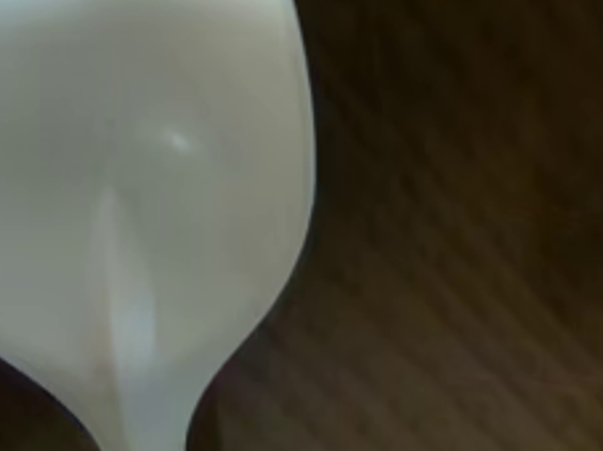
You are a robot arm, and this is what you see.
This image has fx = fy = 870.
At what distance from the camera does pixel <397, 393> appear? (in centimeters) Tell me briefly.
The camera is 9.6 cm from pixel <397, 393>.
camera to pixel <378, 412> distance pls
(in centimeters) Tell me briefly.
Looks like 9.7 cm.
Please determine how far apart pixel <14, 72> and pixel <601, 104> are. (in centimeters) Tell me briefly.
It comes to 5.3 cm.
the depth at pixel <601, 104>? (in centimeters) Tell me briefly.
I'd say 8.1 cm.
How much distance separates the camera from pixel <14, 72>? (in centimeters) Tell me briefly.
Its depth is about 6.9 cm.
What distance is there between pixel <1, 141> and pixel <397, 393>? (in centimeters) Tell me briefly.
5.0 cm or so.
